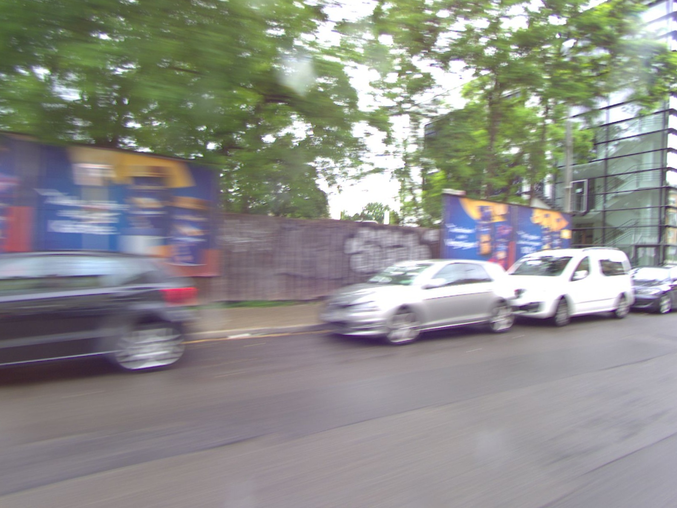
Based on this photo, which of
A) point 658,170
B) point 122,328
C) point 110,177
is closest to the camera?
point 122,328

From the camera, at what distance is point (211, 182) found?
9.78 metres

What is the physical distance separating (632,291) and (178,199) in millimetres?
12723

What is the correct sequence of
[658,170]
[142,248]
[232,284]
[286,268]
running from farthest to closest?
[658,170], [286,268], [232,284], [142,248]

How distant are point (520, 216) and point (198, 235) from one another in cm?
1213

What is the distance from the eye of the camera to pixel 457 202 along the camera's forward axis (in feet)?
46.8

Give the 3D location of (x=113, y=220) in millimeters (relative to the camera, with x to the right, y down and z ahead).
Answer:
(-4722, -664, 8727)

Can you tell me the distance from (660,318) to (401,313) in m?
7.38

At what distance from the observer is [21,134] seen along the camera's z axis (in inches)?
310

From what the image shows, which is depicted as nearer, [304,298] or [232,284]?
[232,284]

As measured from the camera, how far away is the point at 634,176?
25.7 m

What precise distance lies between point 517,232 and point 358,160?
9042 mm

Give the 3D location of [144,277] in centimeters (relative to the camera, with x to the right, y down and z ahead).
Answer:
(-240, 28, 515)

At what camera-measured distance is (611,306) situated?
1105 centimetres

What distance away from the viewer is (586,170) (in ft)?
99.9

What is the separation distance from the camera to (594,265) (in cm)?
1061

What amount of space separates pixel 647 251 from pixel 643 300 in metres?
18.8

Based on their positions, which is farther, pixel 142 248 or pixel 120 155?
pixel 120 155

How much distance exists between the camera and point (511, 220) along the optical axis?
1584cm

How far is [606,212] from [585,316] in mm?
21779

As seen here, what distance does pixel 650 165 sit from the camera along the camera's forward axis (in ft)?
89.7

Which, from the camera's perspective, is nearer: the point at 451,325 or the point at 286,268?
the point at 451,325

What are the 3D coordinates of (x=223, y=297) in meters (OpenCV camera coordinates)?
(-2.80, 1.02, 10.19)
